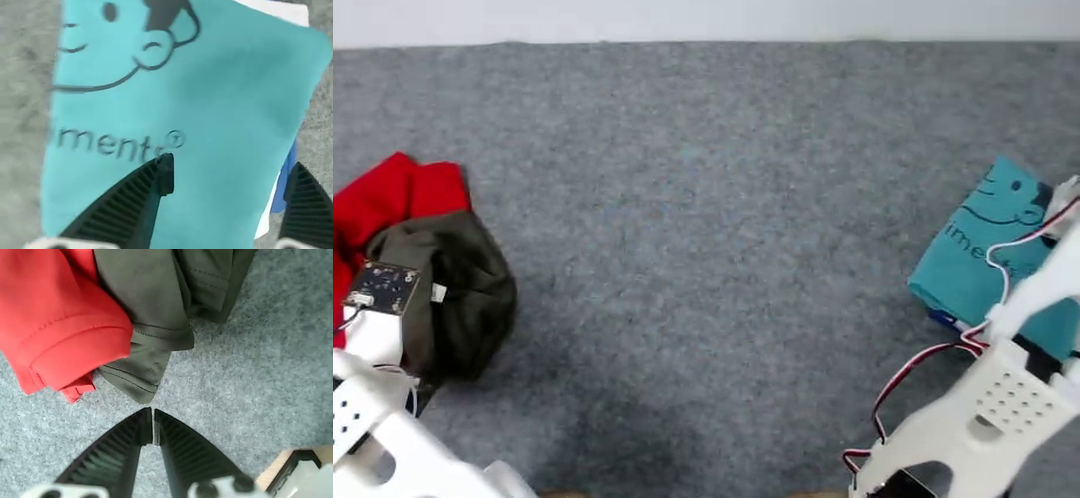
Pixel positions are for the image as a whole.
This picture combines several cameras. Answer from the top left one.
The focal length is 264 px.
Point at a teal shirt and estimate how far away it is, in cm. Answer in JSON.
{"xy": [176, 95], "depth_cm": 16.4}
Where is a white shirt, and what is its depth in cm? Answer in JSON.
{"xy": [286, 10], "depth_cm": 16.5}
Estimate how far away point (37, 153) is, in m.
0.22
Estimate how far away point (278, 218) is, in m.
0.23
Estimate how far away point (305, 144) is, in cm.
22.4
